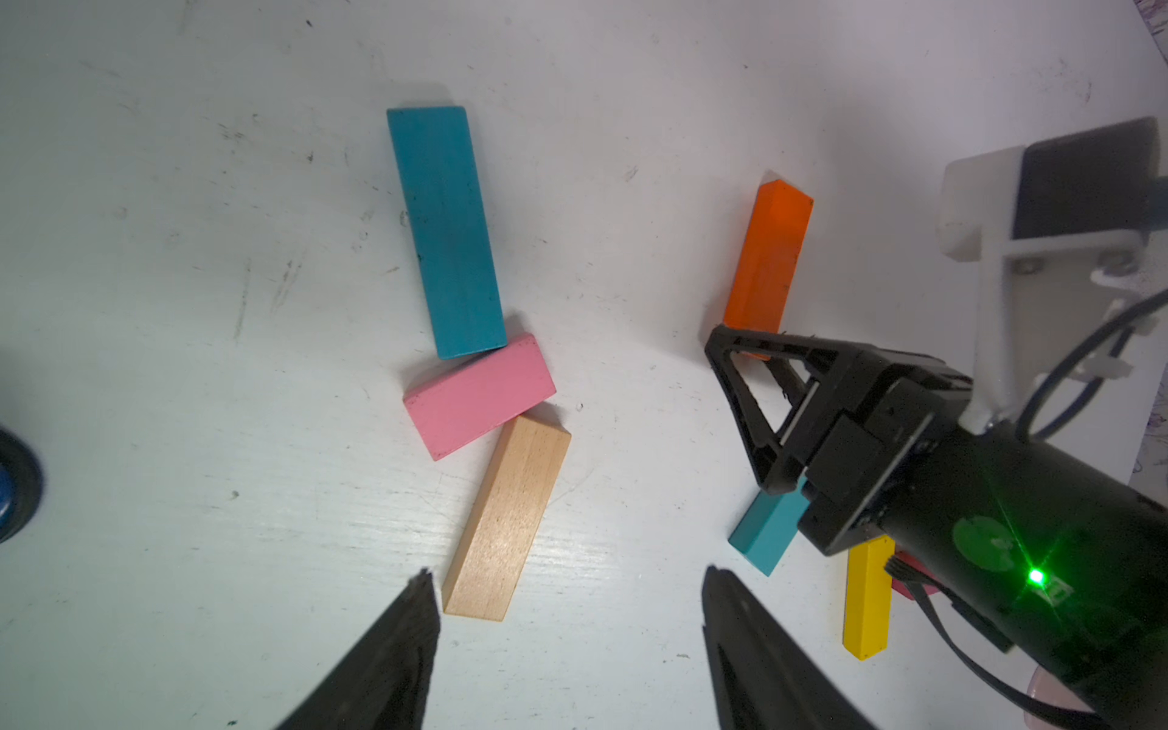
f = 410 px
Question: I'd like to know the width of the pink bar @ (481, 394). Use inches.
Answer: 1.1

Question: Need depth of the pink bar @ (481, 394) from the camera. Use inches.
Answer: 6.8

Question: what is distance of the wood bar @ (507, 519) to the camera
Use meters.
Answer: 0.185

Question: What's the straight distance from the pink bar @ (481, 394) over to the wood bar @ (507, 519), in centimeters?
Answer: 5.6

